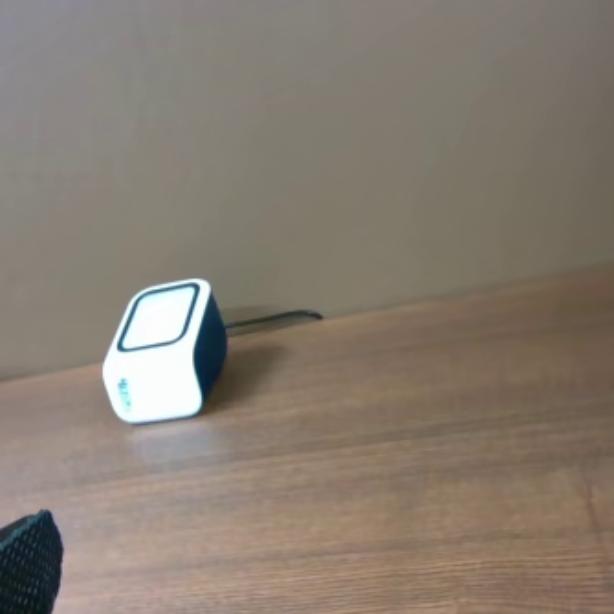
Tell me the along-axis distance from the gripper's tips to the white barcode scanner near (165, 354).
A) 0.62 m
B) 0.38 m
B
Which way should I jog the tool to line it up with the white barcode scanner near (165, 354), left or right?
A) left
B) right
A
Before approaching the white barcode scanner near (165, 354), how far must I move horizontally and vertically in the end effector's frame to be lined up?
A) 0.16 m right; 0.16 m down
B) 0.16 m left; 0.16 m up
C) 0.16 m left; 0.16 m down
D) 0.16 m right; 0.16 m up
C
